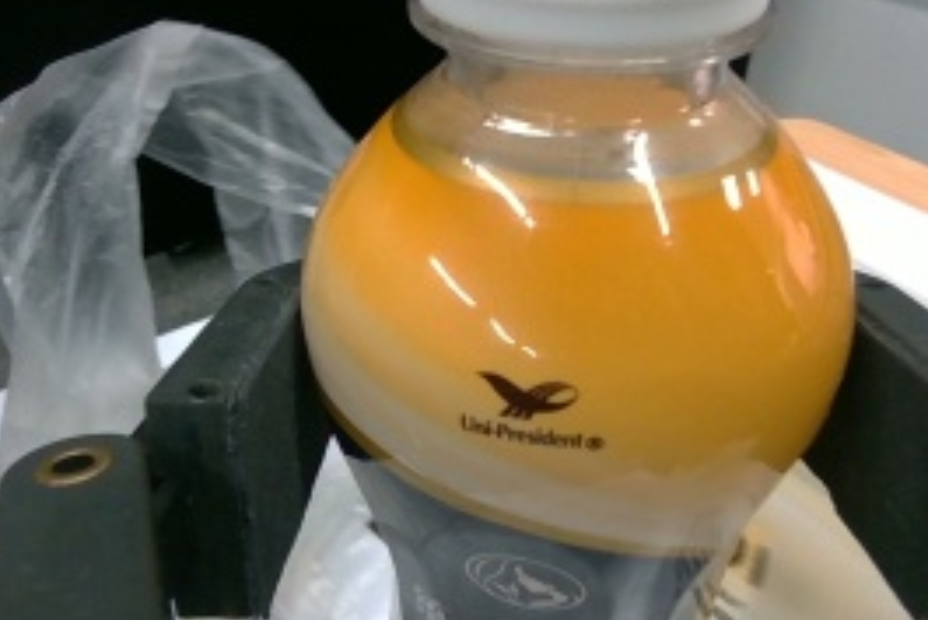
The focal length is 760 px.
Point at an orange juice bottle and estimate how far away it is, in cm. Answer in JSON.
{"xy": [576, 299], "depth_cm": 6.5}
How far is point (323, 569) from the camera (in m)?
0.23
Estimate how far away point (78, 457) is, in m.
0.07
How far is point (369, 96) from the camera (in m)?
1.32
